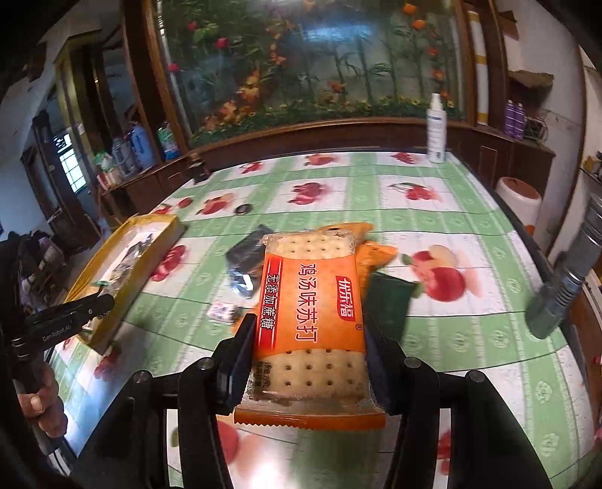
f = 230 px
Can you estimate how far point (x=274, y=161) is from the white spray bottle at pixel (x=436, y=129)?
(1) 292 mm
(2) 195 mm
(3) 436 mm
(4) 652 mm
3

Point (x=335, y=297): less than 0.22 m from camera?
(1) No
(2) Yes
2

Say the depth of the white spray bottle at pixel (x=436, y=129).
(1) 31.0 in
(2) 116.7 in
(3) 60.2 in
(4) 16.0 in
4

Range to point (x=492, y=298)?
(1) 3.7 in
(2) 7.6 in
2

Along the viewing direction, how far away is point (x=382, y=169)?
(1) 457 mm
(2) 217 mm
1

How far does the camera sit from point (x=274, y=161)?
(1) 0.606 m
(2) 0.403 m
1

